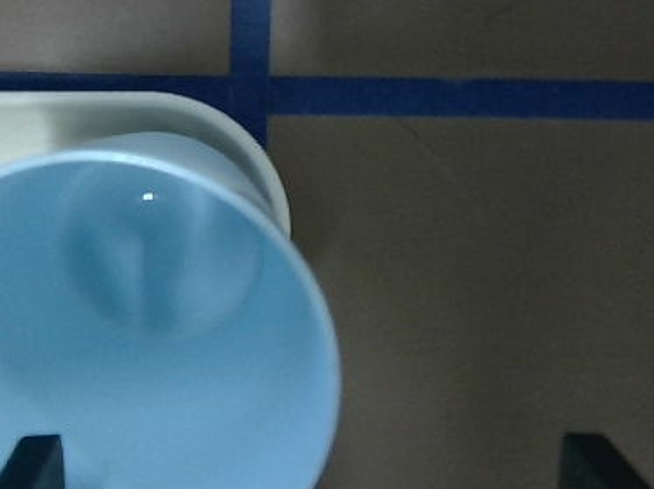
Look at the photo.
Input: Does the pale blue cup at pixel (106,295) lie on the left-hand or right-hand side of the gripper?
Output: left
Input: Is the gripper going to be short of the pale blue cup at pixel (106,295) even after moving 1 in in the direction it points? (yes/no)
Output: yes
